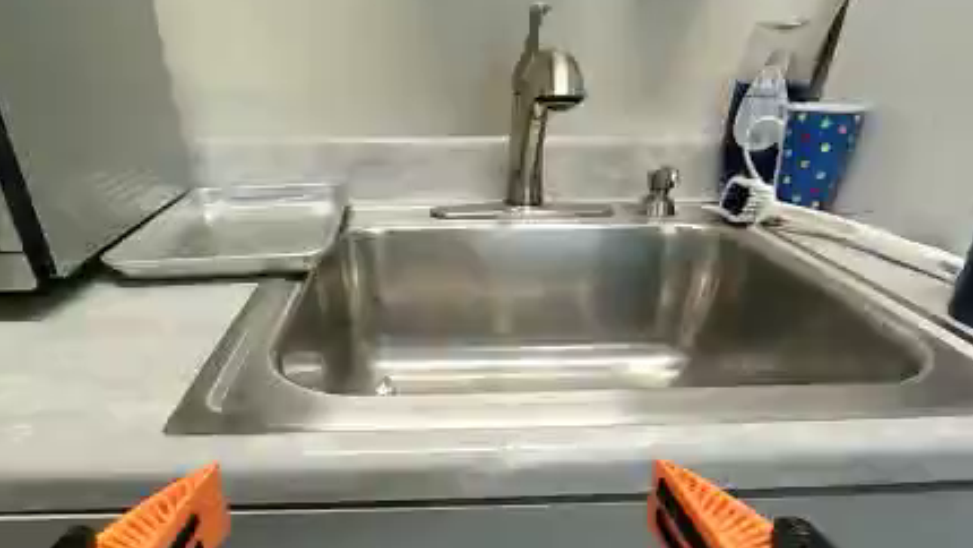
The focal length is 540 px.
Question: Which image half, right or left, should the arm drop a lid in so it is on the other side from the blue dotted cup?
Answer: left

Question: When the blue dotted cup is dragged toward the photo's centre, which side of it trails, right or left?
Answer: right

